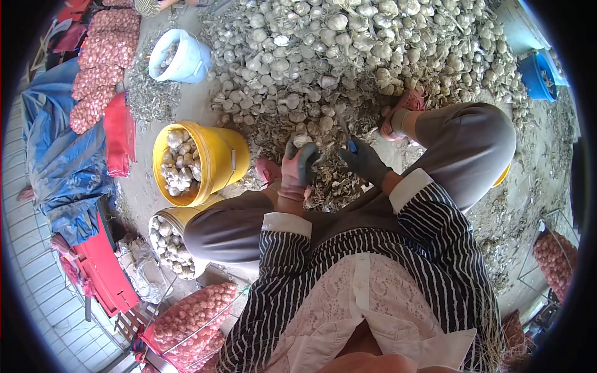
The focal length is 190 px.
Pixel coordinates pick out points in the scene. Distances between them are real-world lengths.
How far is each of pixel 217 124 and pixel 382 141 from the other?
73.2 centimetres

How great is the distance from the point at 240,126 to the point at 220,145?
24.5 centimetres

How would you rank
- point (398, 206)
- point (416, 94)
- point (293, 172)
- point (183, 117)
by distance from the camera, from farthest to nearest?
point (183, 117), point (416, 94), point (293, 172), point (398, 206)

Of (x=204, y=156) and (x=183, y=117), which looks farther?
(x=183, y=117)

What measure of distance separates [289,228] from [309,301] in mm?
197

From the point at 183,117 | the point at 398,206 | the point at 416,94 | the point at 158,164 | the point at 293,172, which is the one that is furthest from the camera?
the point at 183,117

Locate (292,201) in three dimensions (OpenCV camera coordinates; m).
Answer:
(-0.006, 0.038, 0.439)

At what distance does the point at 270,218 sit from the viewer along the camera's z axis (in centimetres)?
43.2

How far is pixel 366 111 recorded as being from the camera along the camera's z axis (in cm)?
62.4

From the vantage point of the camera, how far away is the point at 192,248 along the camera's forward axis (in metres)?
0.416

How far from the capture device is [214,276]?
1.068m

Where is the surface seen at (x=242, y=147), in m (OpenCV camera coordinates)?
(-0.219, -0.154, 0.772)

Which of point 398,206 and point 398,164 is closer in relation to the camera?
point 398,206

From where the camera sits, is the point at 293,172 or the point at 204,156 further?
the point at 204,156

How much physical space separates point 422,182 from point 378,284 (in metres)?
0.217

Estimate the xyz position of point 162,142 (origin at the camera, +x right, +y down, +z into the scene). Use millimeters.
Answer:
(-489, -154, 569)

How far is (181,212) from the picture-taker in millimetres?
630

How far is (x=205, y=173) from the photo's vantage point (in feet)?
1.721

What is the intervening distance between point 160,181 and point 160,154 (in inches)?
4.13

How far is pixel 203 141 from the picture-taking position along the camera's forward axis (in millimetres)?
516

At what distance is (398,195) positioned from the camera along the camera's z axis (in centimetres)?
34.5

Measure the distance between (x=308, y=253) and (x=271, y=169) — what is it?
390mm

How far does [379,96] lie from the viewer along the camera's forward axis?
567 mm
